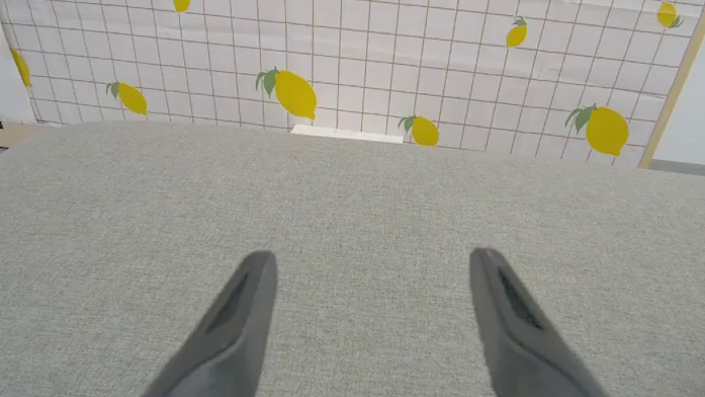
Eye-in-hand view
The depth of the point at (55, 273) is 27.9 cm.
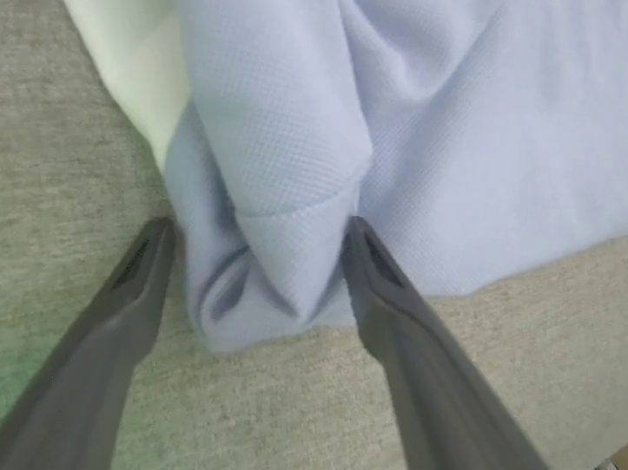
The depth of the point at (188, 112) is 8.5 cm.
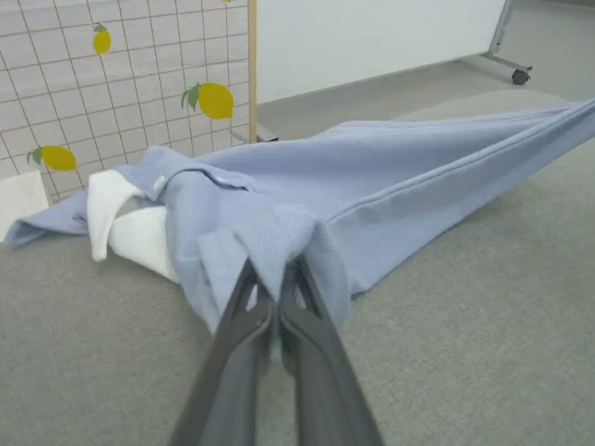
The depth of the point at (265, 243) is 8.9 cm.
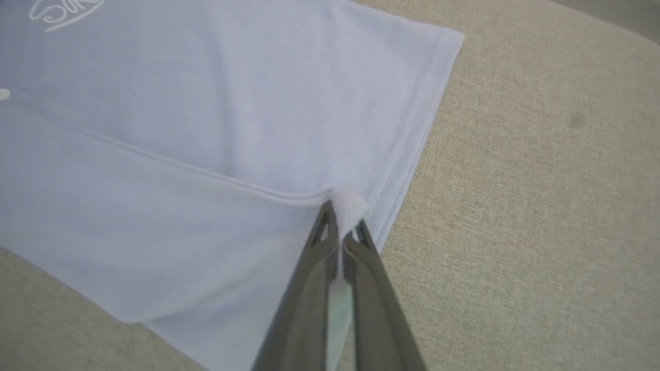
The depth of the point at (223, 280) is 14.4 cm.
